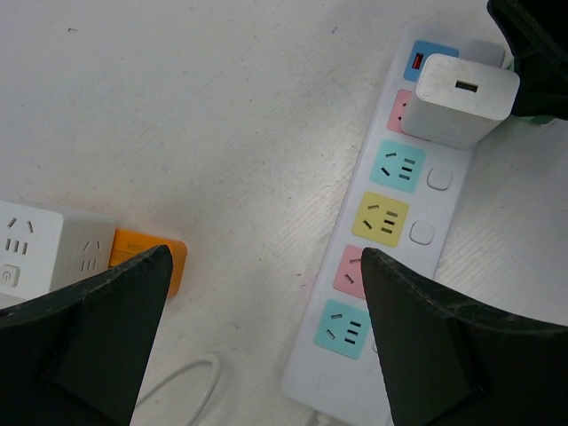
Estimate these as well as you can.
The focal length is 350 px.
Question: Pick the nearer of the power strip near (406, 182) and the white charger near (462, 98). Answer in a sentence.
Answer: Between the white charger near (462, 98) and the power strip near (406, 182), the nearer to the camera turns out to be the white charger.

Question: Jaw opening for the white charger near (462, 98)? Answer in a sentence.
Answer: Width-wise, the white charger near (462, 98) comes in at 0.053 m.

